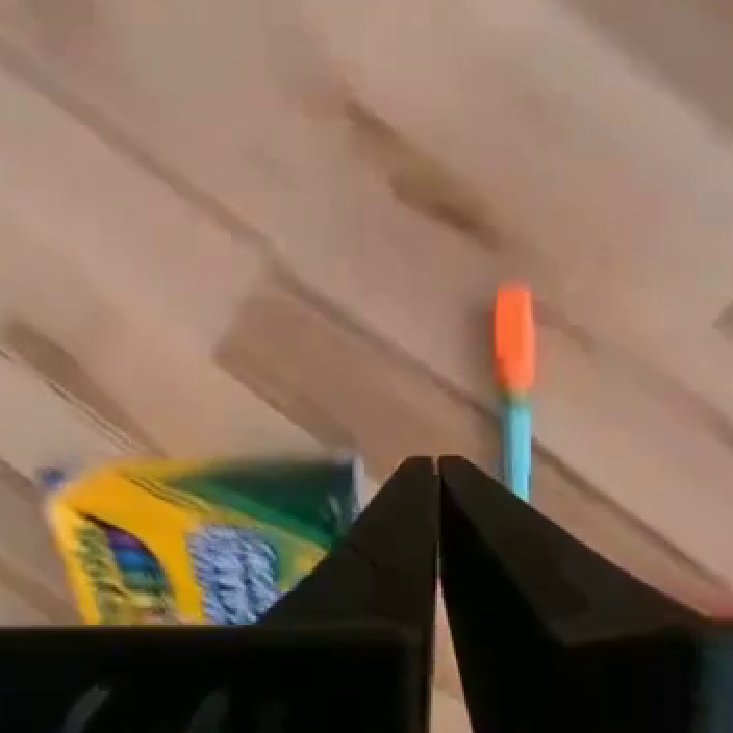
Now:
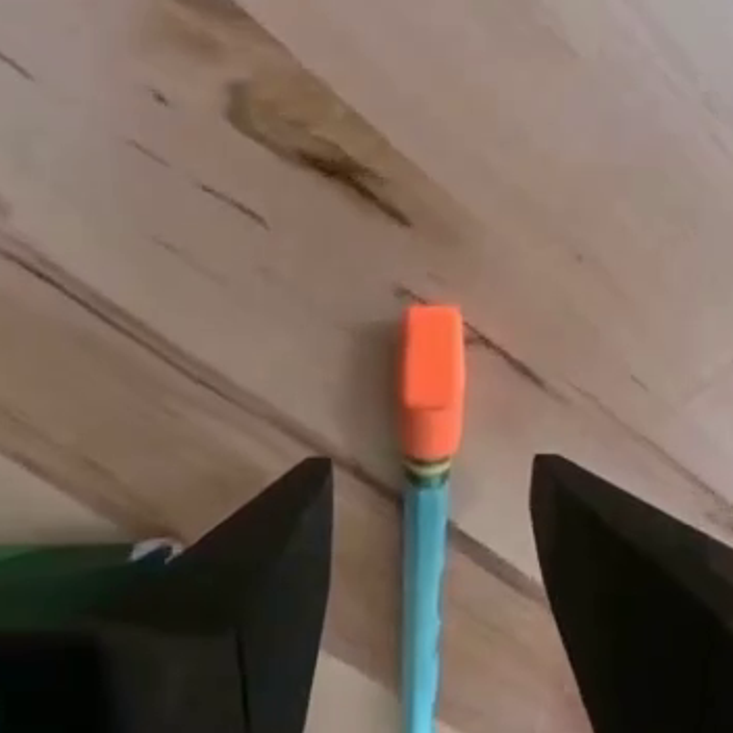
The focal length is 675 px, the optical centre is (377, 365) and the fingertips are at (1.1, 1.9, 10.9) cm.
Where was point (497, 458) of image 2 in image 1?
[566, 393]
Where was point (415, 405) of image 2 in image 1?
[502, 357]
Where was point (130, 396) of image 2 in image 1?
[335, 357]
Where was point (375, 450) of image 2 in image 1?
[482, 388]
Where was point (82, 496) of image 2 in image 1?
[304, 424]
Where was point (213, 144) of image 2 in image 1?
[382, 207]
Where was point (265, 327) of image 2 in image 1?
[414, 312]
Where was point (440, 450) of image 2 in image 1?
[521, 386]
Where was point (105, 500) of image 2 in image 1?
[317, 427]
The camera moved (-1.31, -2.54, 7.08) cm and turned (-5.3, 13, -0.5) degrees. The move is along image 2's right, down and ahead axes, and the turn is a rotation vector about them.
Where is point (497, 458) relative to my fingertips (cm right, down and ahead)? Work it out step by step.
Same point in image 1: (566, 393)
Lens distortion: small
With the camera's turn undone = (566, 393) rotated by (5.3, -13, 0.5) degrees = (408, 331)
Disparity in y = 331 − 458 = -127 px
Pixels from centre = 331 − 365 = -34 px
Depth = (focal length × move down − pixels from centre × move ahead) / disparity = (675 × (-2.54) − (-34) × 7.08) / (-127) = (-1714.5 − (-240.72)) / (-127) = -1473.78 / (-127) = 11.6 cm
Right of the camera = (x − centre x) × depth / focal length = (497 − 377) × 11.6 / 675 = 2.1 cm
Down from the camera = (y − centre y) × depth / focal length = (458 − 365) × 11.6 / 675 = 1.6 cm
From the fingertips = (right, down, depth) − fingertips = (2.1, 1.6, 11.6) − (1.1, 1.9, 10.9) = (1.0, -0.3, 0.7) cm
Between the fingers? maybe
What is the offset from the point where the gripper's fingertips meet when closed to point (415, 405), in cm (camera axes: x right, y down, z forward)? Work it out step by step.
Same point in image 1: (502, 357)
Lens distortion: small
With the camera's turn undone = (502, 357) rotated by (5.3, -13, 0.5) degrees = (348, 295)
Disparity in y = 295 − 405 = -110 px
Pixels from centre = 295 − 365 = -70 px
Depth = (focal length × move down − pixels from centre × move ahead) / disparity = (675 × (-2.54) − (-70) × 7.08) / (-110) = (-1714.5 − (-495.6)) / (-110) = -1218.9 / (-110) = 11.1 cm
Right of the camera = (x − centre x) × depth / focal length = (415 − 377) × 11.1 / 675 = 0.6 cm
Down from the camera = (y − centre y) × depth / focal length = (405 − 365) × 11.1 / 675 = 0.7 cm
From the fingertips = (right, down, depth) − fingertips = (0.6, 0.7, 11.1) − (1.1, 1.9, 10.9) = (-0.5, -1.2, 0.2) cm
Between the fingers? maybe
